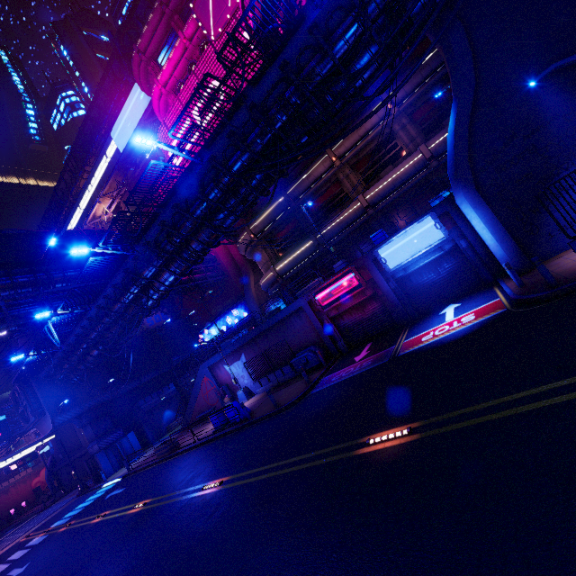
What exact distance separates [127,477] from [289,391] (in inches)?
703

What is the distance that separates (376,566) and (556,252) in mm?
13849

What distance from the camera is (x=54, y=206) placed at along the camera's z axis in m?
55.2

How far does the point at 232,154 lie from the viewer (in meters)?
14.5

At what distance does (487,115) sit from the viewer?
40.3 feet

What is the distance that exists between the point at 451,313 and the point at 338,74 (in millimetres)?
11803

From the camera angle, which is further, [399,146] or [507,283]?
[399,146]

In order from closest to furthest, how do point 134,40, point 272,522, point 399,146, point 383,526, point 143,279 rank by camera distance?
1. point 383,526
2. point 272,522
3. point 143,279
4. point 399,146
5. point 134,40

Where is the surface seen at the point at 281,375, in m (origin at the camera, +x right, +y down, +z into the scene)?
(-0.52, 6.71, 22.03)

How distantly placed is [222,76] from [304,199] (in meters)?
12.9

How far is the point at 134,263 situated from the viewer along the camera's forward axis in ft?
62.0

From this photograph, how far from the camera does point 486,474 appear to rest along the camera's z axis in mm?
4438

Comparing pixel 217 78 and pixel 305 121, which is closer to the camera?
pixel 217 78

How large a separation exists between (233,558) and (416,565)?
4.21 metres

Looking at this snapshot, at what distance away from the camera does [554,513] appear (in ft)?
11.2

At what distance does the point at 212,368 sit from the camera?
2652cm

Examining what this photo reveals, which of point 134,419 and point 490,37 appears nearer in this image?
point 490,37

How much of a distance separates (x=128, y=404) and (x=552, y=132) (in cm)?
4432

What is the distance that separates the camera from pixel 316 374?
57.7 feet

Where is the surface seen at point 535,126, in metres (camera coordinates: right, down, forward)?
(10.01, -6.52, 11.62)

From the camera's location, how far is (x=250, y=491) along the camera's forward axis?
27.9 feet

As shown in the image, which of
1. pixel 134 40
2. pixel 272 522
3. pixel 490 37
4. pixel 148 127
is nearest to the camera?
pixel 272 522

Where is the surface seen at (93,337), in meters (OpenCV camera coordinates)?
(-16.67, 4.27, 24.64)
